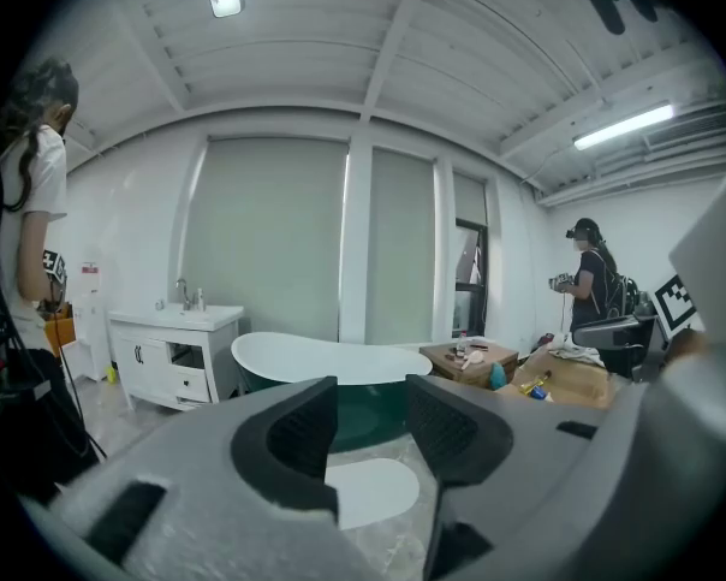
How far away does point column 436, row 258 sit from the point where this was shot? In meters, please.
1.841 m.

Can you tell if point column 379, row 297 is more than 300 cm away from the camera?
No.

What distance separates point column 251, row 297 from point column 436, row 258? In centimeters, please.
Estimated: 186.6 cm.

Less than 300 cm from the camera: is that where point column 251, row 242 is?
Yes.

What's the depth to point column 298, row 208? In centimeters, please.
About 154.8 cm.

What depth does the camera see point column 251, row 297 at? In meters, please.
Somewhere near 1.481 m.

